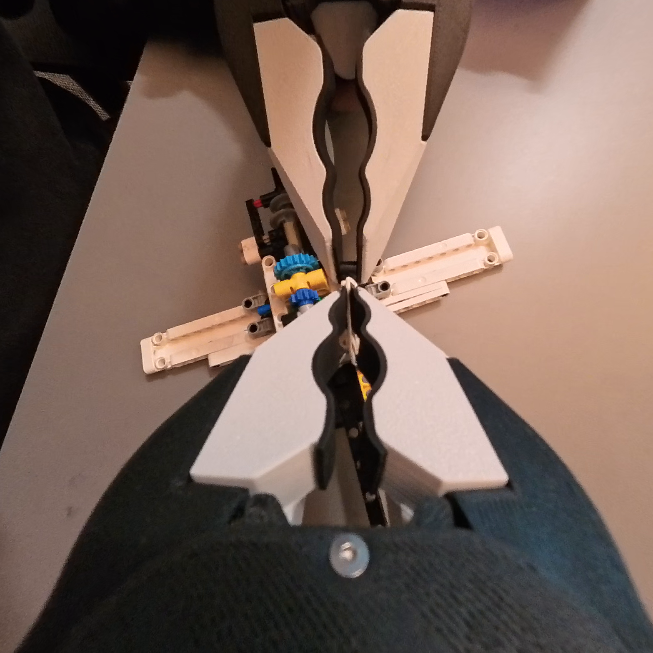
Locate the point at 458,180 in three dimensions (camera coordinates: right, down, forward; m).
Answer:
(0.086, -0.093, 0.207)

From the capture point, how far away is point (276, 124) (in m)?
0.134

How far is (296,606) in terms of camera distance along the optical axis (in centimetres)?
4.6

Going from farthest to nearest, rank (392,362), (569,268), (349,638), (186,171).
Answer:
(186,171) → (569,268) → (392,362) → (349,638)

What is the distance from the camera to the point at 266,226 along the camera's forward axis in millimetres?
222

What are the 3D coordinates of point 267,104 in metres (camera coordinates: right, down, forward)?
(-0.022, -0.087, 0.132)

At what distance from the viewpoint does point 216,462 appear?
0.069 metres

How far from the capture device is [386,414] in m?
0.077

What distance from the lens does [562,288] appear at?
189 mm

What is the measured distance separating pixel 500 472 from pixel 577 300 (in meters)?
0.174

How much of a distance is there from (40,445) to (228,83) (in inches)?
10.93

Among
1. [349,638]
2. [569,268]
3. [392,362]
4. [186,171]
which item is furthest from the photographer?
[186,171]

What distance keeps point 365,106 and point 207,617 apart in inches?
6.22

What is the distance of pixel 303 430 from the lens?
0.244 ft

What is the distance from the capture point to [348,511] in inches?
7.77

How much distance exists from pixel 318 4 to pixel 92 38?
0.865ft

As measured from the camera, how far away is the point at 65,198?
0.253 m

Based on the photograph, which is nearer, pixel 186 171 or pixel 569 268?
pixel 569 268

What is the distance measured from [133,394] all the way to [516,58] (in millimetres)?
332

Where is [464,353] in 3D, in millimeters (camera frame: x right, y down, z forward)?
(84, 16, 195)

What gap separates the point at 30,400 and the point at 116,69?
29.5 cm

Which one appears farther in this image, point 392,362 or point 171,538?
point 392,362

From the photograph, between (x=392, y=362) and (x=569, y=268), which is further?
(x=569, y=268)
